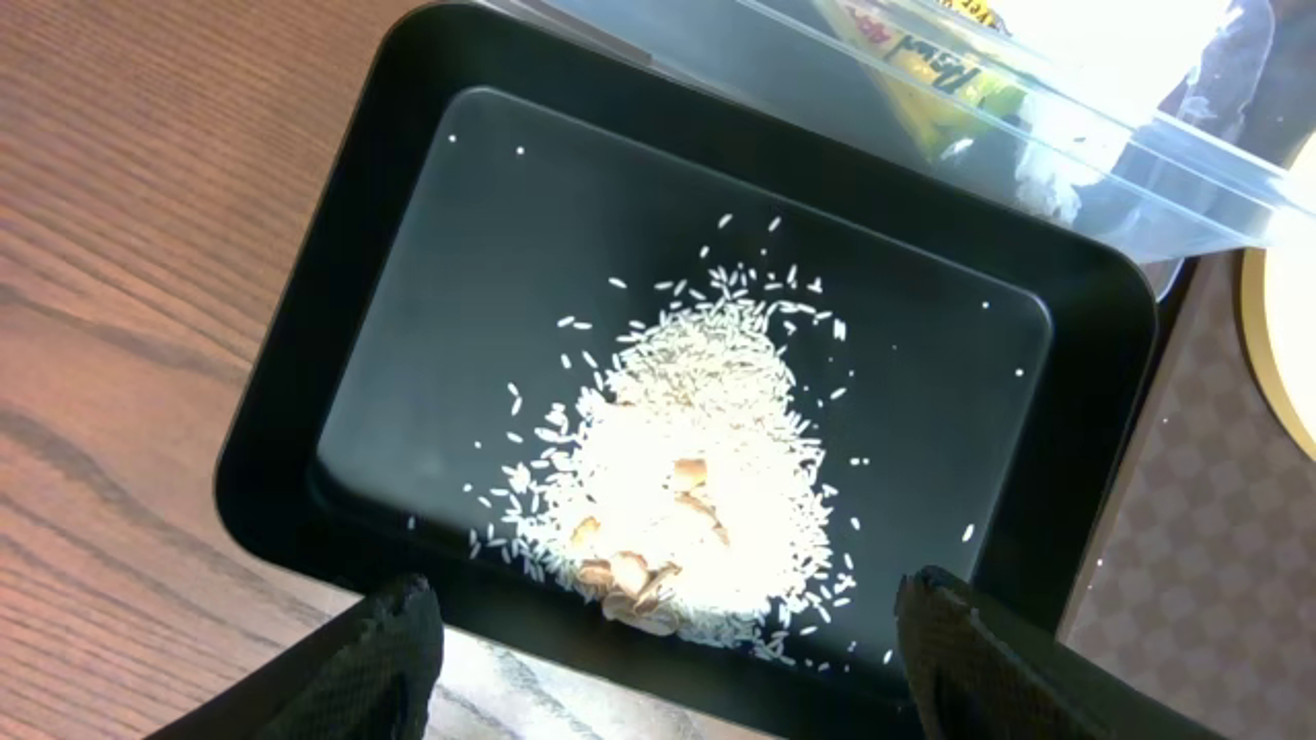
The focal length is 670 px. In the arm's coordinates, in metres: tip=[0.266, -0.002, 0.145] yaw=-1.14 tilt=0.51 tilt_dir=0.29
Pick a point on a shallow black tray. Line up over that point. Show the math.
Shallow black tray: pixel (473, 239)
Going straight down, the gripper lands at: (627, 482)
Offset right in the picture ≈ -0.057 m
Offset up in the picture ≈ 0.088 m
Picture right, in the arm's axes = (cos(yaw), sin(yaw)) = (cos(-1.14), sin(-1.14)) = (0.418, -0.909)
Picture up, in the arm's axes = (-sin(yaw), cos(yaw)) = (0.909, 0.418)
Move = offset right × picture right + offset up × picture up = -0.057 × (0.418, -0.909) + 0.088 × (0.909, 0.418) = (0.056, 0.089) m
New position = tip + move = (0.266, -0.002) + (0.056, 0.089) = (0.322, 0.087) m
Distance to move = √(0.056² + 0.089²) = 0.105 m
Lined up before moving (within 0.02 m)? 0.105 ≥ 0.02, so no
